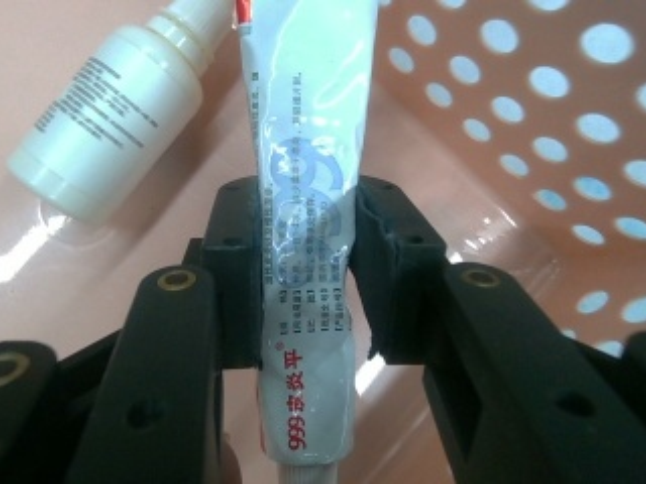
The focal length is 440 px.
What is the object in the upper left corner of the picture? A small white bottle
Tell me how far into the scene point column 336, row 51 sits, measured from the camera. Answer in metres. Its depth is about 0.089 m.
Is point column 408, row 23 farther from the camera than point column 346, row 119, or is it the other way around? It's point column 408, row 23.
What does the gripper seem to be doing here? Gripping a tube over a basket
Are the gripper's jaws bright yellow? No, the gripper's jaws are black.
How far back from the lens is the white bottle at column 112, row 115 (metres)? Roughly 0.109 m.
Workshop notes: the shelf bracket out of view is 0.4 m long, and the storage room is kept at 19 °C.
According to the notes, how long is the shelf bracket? The shelf bracket is 0.4 m long.
